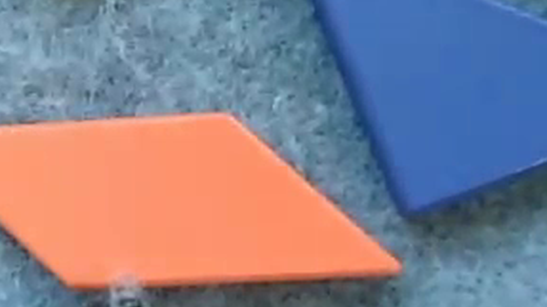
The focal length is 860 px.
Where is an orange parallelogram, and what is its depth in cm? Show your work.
Location: (157, 197)
Edges: (154, 116), (161, 286)
Span in pixels = sqrt((161 - 154)^2 + (286 - 116)^2) = 170 px
Physical span ≈ 2.5 cm
Distance from the camera = focal length * physical span / span in pixels = 860 * 2.5 / 170 = 12.6 cm
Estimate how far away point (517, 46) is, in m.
0.122
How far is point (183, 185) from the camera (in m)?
0.125
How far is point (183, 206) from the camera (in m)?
0.125
